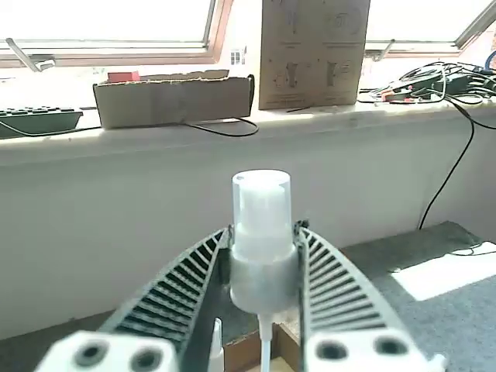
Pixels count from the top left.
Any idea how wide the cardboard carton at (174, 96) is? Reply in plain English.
The width of the cardboard carton at (174, 96) is 5.2 cm.
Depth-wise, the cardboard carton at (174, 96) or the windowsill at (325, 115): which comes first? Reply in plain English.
Between the cardboard carton at (174, 96) and the windowsill at (325, 115), the lens is nearest to the cardboard carton.
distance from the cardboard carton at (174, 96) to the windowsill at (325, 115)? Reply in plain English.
The cardboard carton at (174, 96) and the windowsill at (325, 115) are 22.8 cm apart.
